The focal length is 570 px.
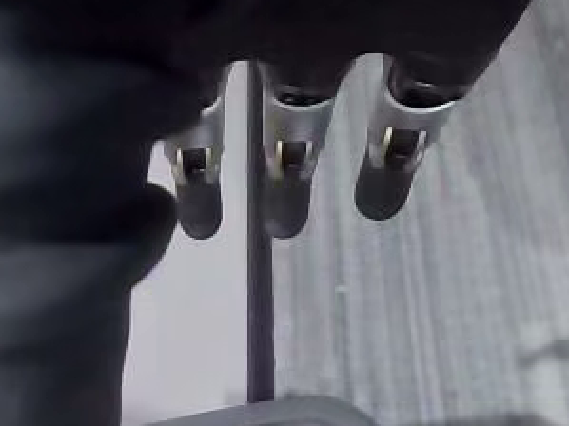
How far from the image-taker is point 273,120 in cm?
15.3

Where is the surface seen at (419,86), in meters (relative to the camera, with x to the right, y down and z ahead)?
(0.028, -0.025, 0.133)

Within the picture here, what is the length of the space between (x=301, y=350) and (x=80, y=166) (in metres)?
0.688

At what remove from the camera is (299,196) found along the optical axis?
18.1 centimetres

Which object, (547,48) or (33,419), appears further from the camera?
(547,48)

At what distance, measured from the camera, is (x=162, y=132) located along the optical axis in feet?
0.195

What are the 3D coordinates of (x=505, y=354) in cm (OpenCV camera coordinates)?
(21.8, 14.2, 58.6)

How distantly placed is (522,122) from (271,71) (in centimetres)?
64.5

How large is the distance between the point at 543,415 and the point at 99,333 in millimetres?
576

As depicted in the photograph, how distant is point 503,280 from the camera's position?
626 millimetres

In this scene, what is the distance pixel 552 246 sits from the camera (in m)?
0.619

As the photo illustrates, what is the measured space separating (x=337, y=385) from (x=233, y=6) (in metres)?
0.641

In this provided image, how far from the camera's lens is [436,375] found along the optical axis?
0.610 meters

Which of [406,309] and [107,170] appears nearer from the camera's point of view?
[107,170]

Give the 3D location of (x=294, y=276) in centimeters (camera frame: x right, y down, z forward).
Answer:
(1.4, 8.5, 77.9)

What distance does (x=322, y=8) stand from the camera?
8.5 cm

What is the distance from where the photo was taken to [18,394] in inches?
2.04

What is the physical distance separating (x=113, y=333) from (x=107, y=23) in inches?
1.17

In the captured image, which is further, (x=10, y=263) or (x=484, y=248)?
(x=484, y=248)

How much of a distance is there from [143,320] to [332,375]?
0.248 metres

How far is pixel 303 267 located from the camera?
2.552 ft
